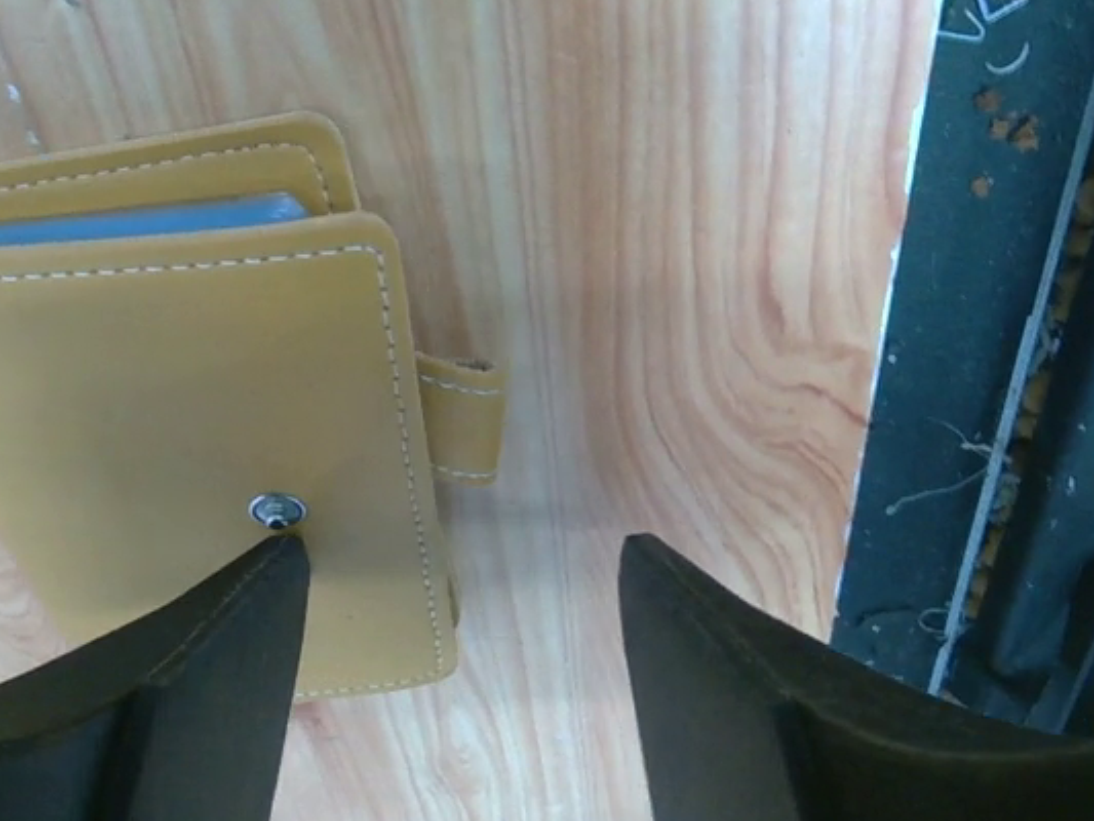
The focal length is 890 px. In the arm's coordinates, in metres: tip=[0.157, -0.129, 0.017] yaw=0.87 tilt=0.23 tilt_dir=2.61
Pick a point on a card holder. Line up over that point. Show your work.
Card holder: at (163, 376)
Where the gripper would land: (454, 542)
Offset right in the picture ≈ -0.039 m
Offset up in the picture ≈ 0.039 m
Picture right, in the arm's axes = (cos(yaw), sin(yaw)) = (cos(0.87), sin(0.87)) = (0.645, 0.764)
Picture up, in the arm's axes = (-sin(yaw), cos(yaw)) = (-0.764, 0.645)
Move = offset right * picture right + offset up * picture up = -0.039 * (0.645, 0.764) + 0.039 * (-0.764, 0.645) = (-0.055, -0.005) m
Goal = tip + move = (0.157, -0.129) + (-0.055, -0.005) = (0.102, -0.134) m
Length of the move = sqrt((-0.055)^2 + (-0.005)^2) = 0.055 m
Lined up before the move (within 0.02 m)? 0.055 >= 0.02, so no
